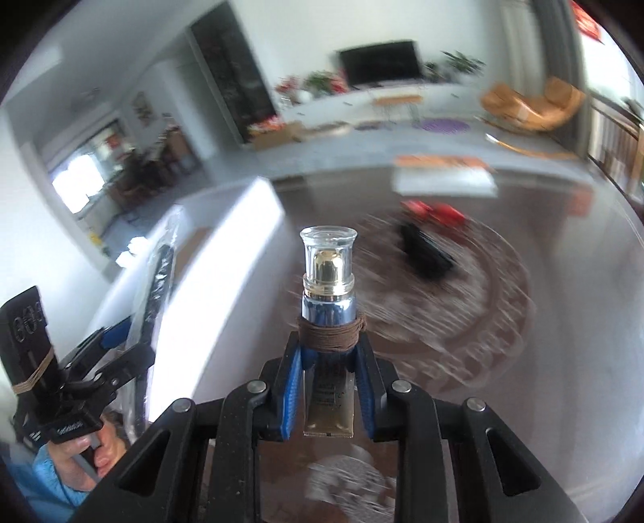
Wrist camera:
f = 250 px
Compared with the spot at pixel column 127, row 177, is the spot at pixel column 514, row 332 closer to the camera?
Yes.
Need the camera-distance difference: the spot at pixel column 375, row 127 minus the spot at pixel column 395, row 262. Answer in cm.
Around 193.1 centimeters, I think.
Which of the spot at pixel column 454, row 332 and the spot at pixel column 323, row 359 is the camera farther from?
The spot at pixel column 454, row 332 is deeper.
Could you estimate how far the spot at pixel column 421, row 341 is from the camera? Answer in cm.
The spot at pixel column 421, row 341 sits about 24.1 centimeters away.
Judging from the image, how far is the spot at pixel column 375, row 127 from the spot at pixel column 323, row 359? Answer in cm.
The distance is about 273.1 centimeters.
